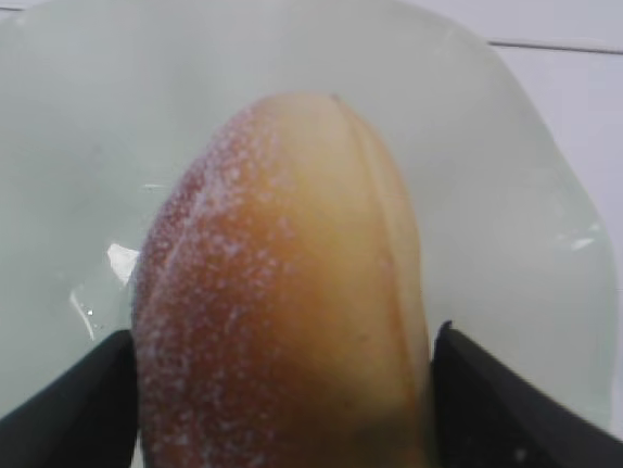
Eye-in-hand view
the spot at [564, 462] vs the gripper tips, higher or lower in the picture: Lower.
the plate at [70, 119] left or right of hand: Left.
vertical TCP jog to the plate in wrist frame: Up 0.044 m.
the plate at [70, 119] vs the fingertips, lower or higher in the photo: Higher.
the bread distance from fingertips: 0.031 m.
